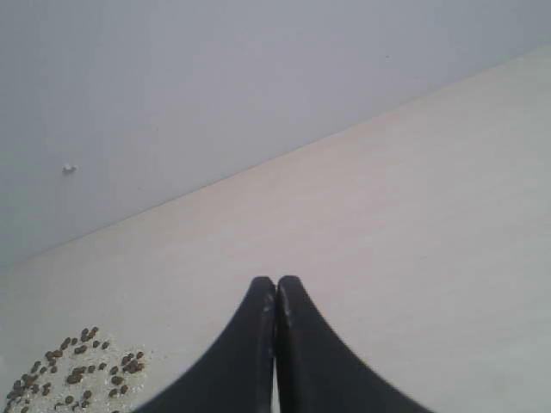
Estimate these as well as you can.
The distance from the camera to pixel (208, 292) comes out to 480 mm.
Pixel (226, 305) sits 449 mm from the camera.
Looking through the camera, pixel (244, 243) is about 533 mm away.
Measured in 3D, the distance from pixel (47, 55) to pixel (139, 215) is 290 mm.
